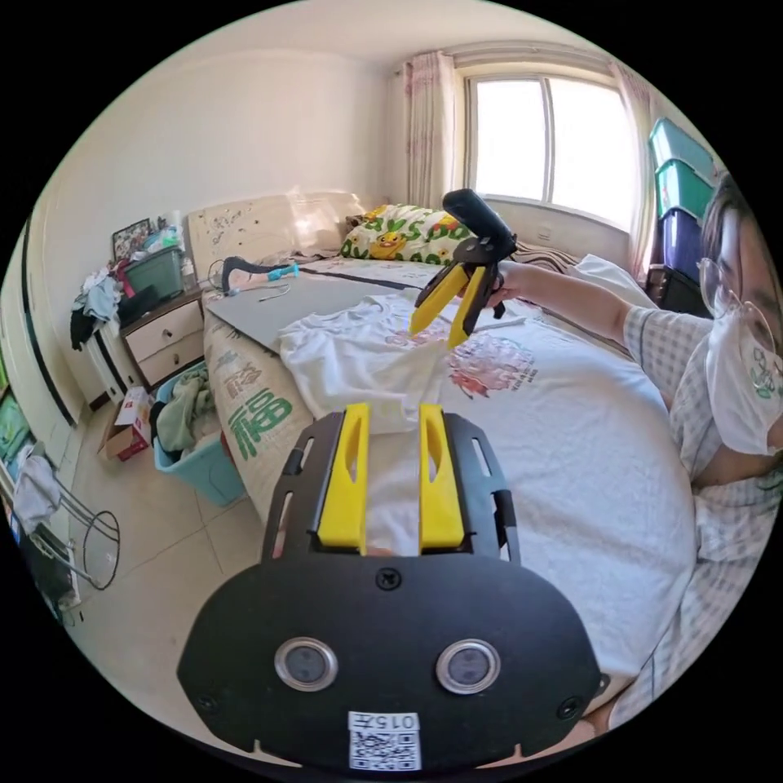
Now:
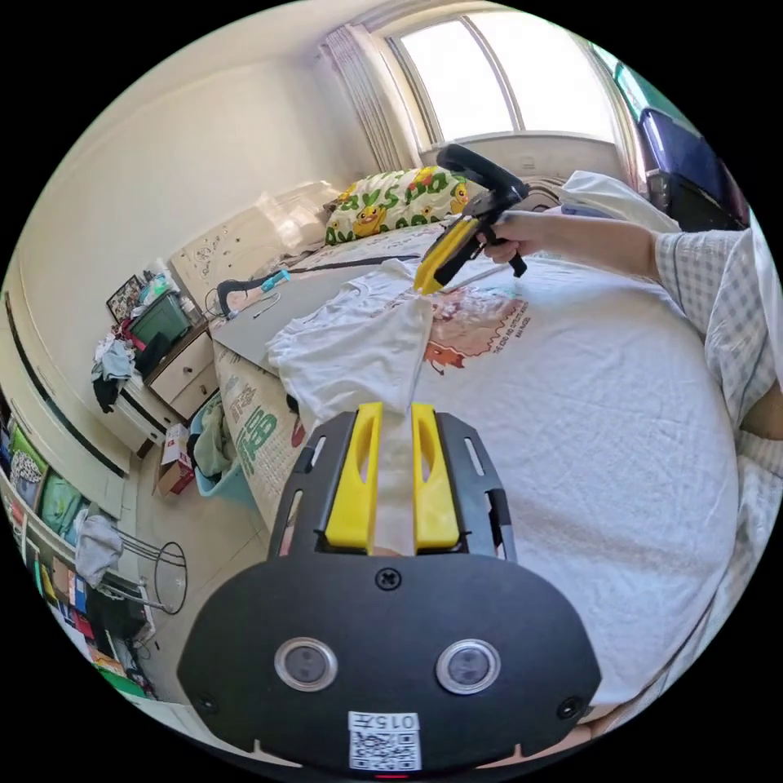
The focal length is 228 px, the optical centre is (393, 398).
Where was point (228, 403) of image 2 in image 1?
[222, 377]
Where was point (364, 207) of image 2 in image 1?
[387, 232]
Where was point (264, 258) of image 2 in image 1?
[275, 248]
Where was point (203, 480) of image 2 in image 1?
[161, 454]
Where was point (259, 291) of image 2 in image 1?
[264, 278]
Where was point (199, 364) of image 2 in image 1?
[180, 332]
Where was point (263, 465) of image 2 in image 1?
[272, 449]
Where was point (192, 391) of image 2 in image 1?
[165, 357]
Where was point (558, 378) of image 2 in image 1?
[561, 419]
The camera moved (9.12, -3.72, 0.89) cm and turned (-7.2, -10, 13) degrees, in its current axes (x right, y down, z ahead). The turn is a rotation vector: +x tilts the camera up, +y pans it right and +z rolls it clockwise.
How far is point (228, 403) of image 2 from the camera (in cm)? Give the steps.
Match in image 1: (222, 377)
Lens distortion: too large to triangulate
Estimated depth ≈ 46.4 cm
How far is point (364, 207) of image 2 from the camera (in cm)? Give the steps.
Match in image 1: (387, 232)
Lens distortion: too large to triangulate
Estimated depth ≈ 125.3 cm
